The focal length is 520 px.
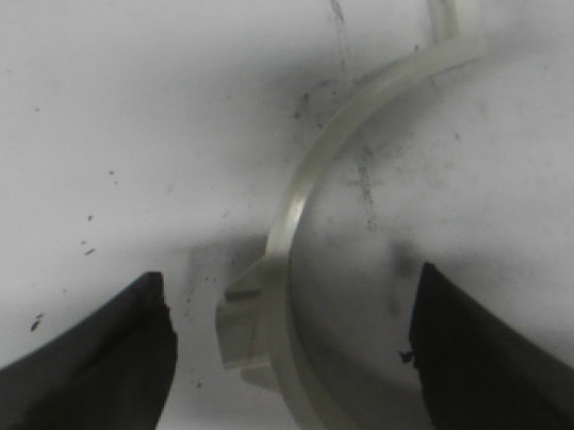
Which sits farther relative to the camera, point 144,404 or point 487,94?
point 487,94

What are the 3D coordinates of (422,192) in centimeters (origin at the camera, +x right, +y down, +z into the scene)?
(3.6, -0.6, 13.8)

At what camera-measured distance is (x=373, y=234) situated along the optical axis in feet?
0.46

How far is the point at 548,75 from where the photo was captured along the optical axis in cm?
13.3

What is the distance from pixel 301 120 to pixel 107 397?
0.08 m

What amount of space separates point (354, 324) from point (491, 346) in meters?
0.06

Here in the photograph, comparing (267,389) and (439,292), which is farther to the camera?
(267,389)

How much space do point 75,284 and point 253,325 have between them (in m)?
0.05

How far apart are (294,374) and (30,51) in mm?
108

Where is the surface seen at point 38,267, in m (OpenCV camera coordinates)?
(-0.068, 0.014, 0.146)

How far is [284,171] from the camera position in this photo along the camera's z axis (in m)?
0.14

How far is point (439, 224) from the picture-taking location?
0.456ft

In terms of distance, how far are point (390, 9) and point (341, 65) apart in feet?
0.06

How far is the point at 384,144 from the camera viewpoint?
137mm

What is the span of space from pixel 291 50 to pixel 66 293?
0.09m

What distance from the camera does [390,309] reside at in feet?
0.47

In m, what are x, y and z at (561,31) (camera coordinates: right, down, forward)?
(0.071, -0.047, 0.132)

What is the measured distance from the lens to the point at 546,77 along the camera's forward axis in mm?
133

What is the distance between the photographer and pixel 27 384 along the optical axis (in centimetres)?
7.4

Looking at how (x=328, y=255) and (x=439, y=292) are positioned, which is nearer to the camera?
(x=439, y=292)

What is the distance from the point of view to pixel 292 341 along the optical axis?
0.429 feet
